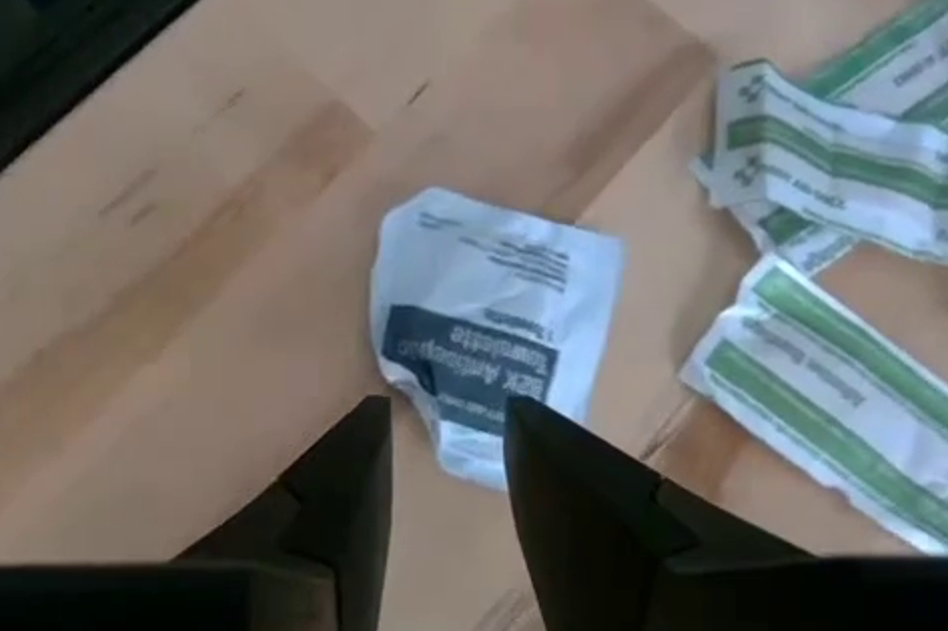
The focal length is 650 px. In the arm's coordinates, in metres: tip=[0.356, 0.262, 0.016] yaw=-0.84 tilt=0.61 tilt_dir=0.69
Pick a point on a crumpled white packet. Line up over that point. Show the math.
Crumpled white packet: at (494, 329)
Spot straight below the gripper: (447, 426)
Error right in the picture ≈ 0.010 m
Error up in the picture ≈ 0.019 m
Picture right, in the arm's axes = (cos(yaw), sin(yaw)) = (cos(-0.84), sin(-0.84)) = (0.667, -0.745)
Picture up, in the arm's axes = (-sin(yaw), cos(yaw)) = (0.745, 0.667)
Move = error right × picture right + error up × picture up = 0.010 × (0.667, -0.745) + 0.019 × (0.745, 0.667) = (0.021, 0.005) m
Goal = tip + move = (0.356, 0.262) + (0.021, 0.005) = (0.377, 0.267) m
Length of the move = √(0.021² + 0.005²) = 0.022 m
Already lined up (within 0.02 m)? 0.022 ≥ 0.02, so no
